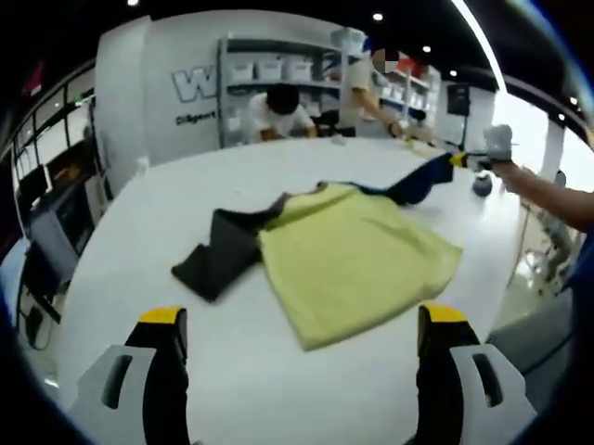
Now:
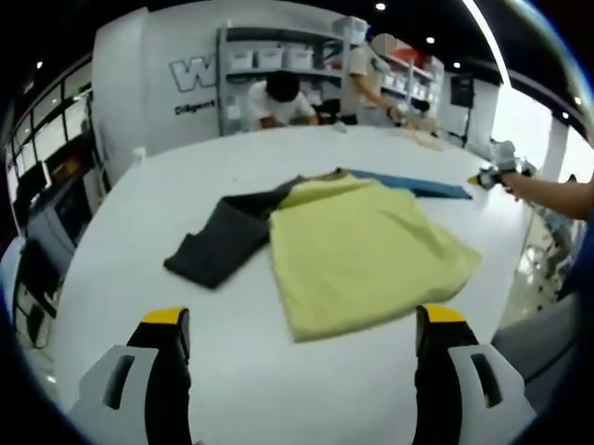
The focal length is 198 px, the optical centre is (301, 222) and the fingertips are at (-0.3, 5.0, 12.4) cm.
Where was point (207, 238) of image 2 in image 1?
[208, 249]
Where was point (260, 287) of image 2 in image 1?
[260, 298]
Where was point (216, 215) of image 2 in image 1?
[213, 227]
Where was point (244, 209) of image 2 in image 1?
[239, 223]
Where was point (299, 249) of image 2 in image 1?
[296, 261]
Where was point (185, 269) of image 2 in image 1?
[188, 278]
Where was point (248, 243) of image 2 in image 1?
[240, 259]
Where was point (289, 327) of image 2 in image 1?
[290, 335]
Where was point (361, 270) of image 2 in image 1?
[355, 277]
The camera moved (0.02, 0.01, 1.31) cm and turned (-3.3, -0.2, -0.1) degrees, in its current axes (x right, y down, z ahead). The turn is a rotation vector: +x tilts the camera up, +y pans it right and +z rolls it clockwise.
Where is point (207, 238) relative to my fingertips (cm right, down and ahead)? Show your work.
In image 1: (208, 249)
Lens distortion: small
Without the rotation = (208, 249) rotated by (3.3, 0.2, 0.1) degrees = (209, 237)
Parallax in x = 209 - 207 = 2 px, too small to triangulate
Depth ~ 28.7 cm
Right of the camera ~ -14.8 cm
Down from the camera ~ 2.6 cm
From the fingertips = (right, down, depth) - fingertips = (-14.8, 2.6, 28.7) - (-0.3, 5.0, 12.4) = (-14.5, -2.4, 16.3) cm
Is that point where the fingertips would close? no
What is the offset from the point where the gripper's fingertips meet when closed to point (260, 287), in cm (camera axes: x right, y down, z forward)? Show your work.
In image 1: (260, 298)
Lens distortion: small
Without the rotation = (260, 298) rotated by (3.3, 0.2, 0.1) degrees = (261, 285)
Parallax in y = 285 - 287 = -2 px, too small to triangulate
Depth ~ 23.9 cm
Right of the camera ~ -5.2 cm
Down from the camera ~ 8.3 cm
From the fingertips = (right, down, depth) - fingertips = (-5.2, 8.3, 23.9) - (-0.3, 5.0, 12.4) = (-4.9, 3.3, 11.5) cm
Is that point where the fingertips would close? no
